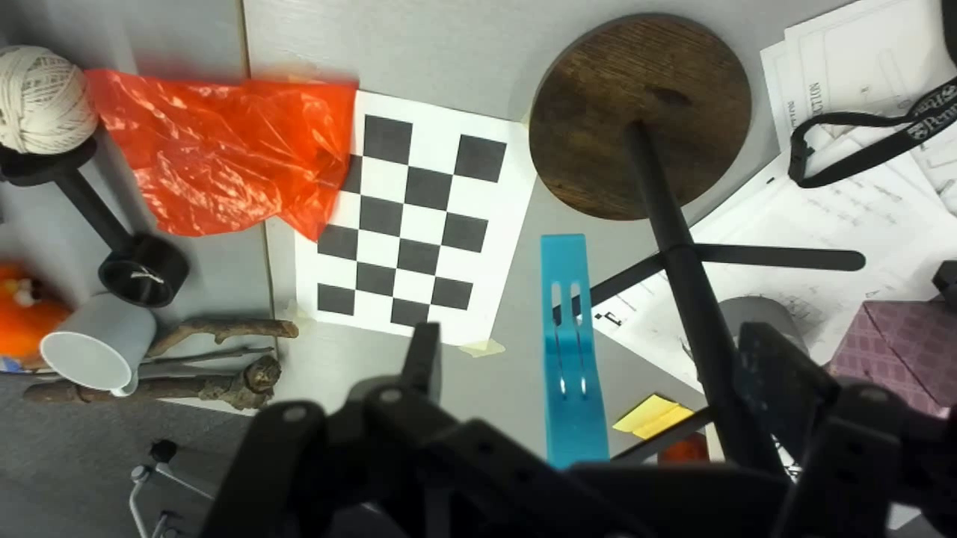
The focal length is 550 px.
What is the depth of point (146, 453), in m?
2.34
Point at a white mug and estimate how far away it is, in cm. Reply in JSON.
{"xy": [94, 348], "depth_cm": 56.5}
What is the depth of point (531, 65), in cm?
41.8
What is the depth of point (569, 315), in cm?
24.6
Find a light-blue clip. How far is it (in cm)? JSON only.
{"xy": [576, 427], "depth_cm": 21.4}
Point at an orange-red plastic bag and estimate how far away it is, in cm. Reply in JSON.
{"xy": [234, 148], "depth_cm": 45.8}
